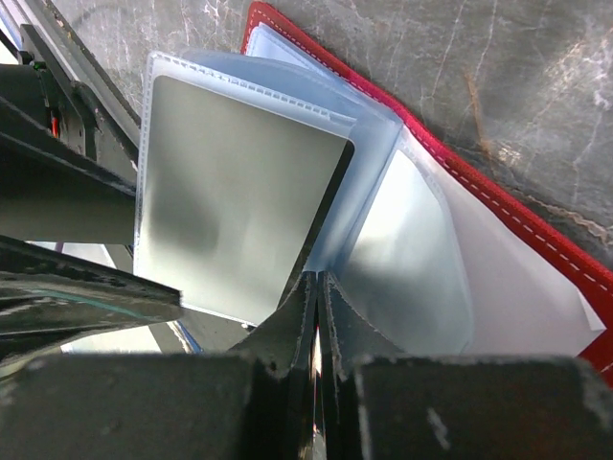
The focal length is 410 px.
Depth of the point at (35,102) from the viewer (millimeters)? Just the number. 362
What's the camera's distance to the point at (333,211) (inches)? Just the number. 5.0
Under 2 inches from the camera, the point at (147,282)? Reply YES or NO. NO
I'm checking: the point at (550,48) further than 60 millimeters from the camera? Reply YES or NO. YES
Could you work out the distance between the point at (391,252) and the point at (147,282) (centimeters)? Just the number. 7.3
